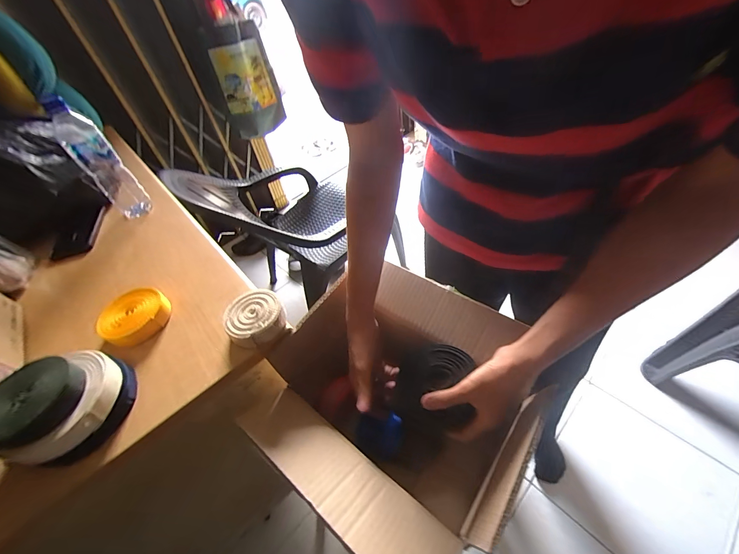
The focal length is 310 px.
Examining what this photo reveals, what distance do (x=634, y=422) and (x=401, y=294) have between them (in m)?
0.980

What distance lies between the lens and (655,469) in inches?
34.77

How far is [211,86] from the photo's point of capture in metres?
1.379

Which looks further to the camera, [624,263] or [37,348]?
[37,348]

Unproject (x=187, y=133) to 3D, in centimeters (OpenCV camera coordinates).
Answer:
(-83.3, -65.4, 142.7)

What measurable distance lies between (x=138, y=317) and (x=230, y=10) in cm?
141.9

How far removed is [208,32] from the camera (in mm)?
1252

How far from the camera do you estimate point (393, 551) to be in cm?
31.2

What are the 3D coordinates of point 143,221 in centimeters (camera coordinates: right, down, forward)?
(-47.8, -11.8, 66.2)

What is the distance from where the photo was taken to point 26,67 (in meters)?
0.748

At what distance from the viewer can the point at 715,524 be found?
78.1cm

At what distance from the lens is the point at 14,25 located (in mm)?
763

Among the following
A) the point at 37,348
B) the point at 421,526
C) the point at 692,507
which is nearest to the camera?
the point at 421,526

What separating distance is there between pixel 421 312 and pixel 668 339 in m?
1.026

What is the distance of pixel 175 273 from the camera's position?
0.569 metres

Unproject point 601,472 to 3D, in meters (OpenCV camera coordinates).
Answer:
(0.671, 0.566, 0.905)

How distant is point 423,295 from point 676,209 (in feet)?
1.011

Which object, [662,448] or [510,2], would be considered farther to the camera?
[662,448]

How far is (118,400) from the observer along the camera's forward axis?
36.0 centimetres

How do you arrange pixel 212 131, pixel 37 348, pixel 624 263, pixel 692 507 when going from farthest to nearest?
pixel 212 131, pixel 692 507, pixel 37 348, pixel 624 263

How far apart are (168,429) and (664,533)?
1.157 m

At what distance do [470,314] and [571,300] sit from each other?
157mm

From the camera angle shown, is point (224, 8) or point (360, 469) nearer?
point (360, 469)
